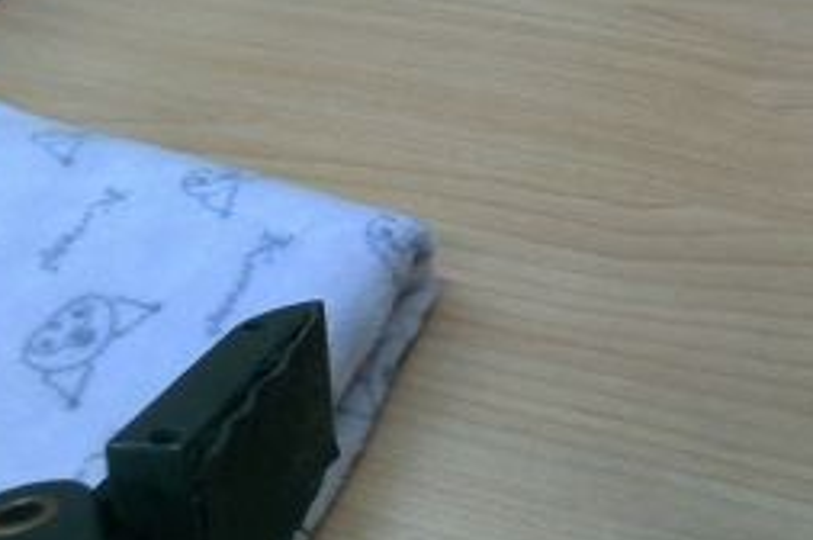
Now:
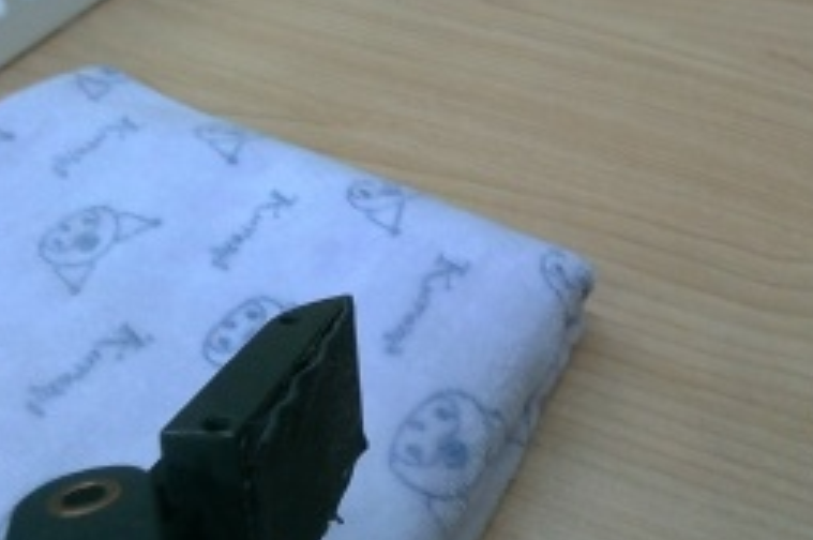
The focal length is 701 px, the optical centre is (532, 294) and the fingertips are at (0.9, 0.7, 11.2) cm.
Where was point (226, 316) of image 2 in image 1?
[51, 317]
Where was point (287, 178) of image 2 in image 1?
[123, 173]
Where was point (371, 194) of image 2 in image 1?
[206, 180]
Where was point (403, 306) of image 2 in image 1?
[226, 286]
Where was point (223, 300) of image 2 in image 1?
[48, 302]
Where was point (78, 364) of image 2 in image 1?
out of view
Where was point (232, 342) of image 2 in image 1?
[56, 343]
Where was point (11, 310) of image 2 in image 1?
out of view
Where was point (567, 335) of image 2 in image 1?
[406, 301]
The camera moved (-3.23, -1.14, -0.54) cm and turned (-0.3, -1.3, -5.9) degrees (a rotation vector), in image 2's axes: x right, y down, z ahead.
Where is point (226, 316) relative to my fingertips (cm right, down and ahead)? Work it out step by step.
Same point in image 1: (51, 317)
Lens distortion: small
Without the rotation = (51, 317) rotated by (0.3, 1.3, 5.9) degrees = (74, 265)
Parallax in x = 74 - 226 = -152 px
Pixels from centre = 74 - 532 = -458 px
Depth = (focal length * move right - pixels from centre * move ahead) / parallax = (701 * (-3.23) - (-458) * (-0.54)) / (-152) = (-2264.23 - 247.32) / (-152) = -2511.55 / (-152) = 16.5 cm
Right of the camera = (x - centre x) * depth / focal length = (226 - 532) * 16.5 / 701 = -7.2 cm
Down from the camera = (y - centre y) * depth / focal length = (316 - 294) * 16.5 / 701 = 0.5 cm
From the fingertips = (right, down, depth) - fingertips = (-7.2, 0.5, 16.5) - (0.9, 0.7, 11.2) = (-8.1, -0.2, 5.3) cm
Between the fingers? no
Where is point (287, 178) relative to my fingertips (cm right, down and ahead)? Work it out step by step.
Same point in image 1: (123, 173)
Lens distortion: small
Without the rotation = (123, 173) rotated by (0.3, 1.3, 5.9) degrees = (158, 131)
Parallax in x = 158 - 287 = -129 px
Pixels from centre = 158 - 532 = -374 px
Depth = (focal length * move right - pixels from centre * move ahead) / parallax = (701 * (-3.23) - (-374) * (-0.54)) / (-129) = (-2264.23 - 201.96) / (-129) = -2466.19 / (-129) = 19.1 cm
Right of the camera = (x - centre x) * depth / focal length = (287 - 532) * 19.1 / 701 = -6.7 cm
Down from the camera = (y - centre y) * depth / focal length = (178 - 294) * 19.1 / 701 = -3.2 cm
From the fingertips = (right, down, depth) - fingertips = (-6.7, -3.2, 19.1) - (0.9, 0.7, 11.2) = (-7.6, -3.9, 7.9) cm
Between the fingers? no
